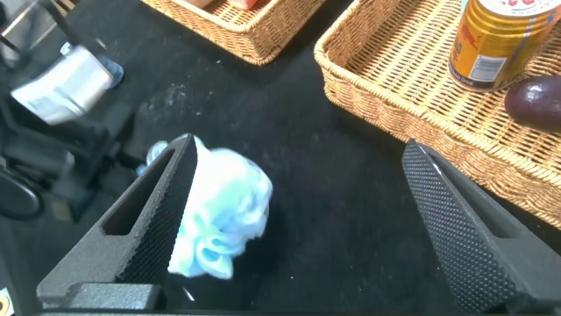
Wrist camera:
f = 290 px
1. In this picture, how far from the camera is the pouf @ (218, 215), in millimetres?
246
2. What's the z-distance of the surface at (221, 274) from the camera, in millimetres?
246
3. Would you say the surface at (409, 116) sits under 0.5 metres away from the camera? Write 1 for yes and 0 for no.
1
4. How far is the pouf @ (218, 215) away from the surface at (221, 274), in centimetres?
5.1
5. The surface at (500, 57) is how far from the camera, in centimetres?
24.3
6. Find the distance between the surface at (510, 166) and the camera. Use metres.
0.209
